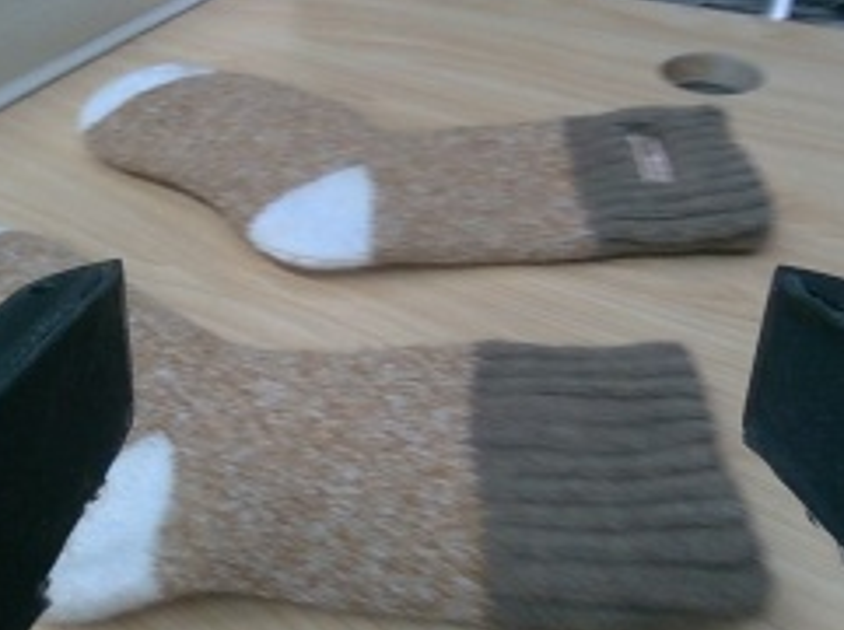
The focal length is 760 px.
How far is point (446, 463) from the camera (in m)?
0.21
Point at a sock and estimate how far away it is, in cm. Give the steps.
Location: (344, 194)
Opposite edges: (96, 155), (770, 210)
Apparent size = √((770 − 96)² + (210 − 155)²) = 676 px
Actual size ≈ 28.9 cm
Depth = focal length × actual size ÷ apparent size = 760 × 28.9 ÷ 676 = 32.5 cm
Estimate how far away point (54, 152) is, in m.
0.38
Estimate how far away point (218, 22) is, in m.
0.50
